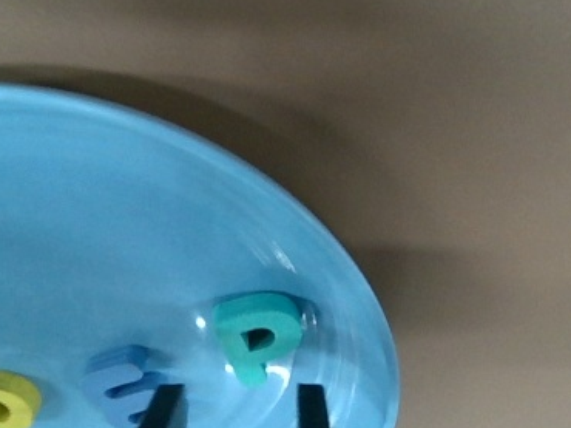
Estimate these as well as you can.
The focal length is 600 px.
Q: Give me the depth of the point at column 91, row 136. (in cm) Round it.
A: 15 centimetres
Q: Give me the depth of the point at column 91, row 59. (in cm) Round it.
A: 14 centimetres
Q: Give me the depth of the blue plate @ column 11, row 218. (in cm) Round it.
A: 16 centimetres
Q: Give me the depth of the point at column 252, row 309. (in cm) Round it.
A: 17 centimetres
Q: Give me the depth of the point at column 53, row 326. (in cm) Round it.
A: 19 centimetres
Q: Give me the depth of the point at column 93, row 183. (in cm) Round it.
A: 16 centimetres
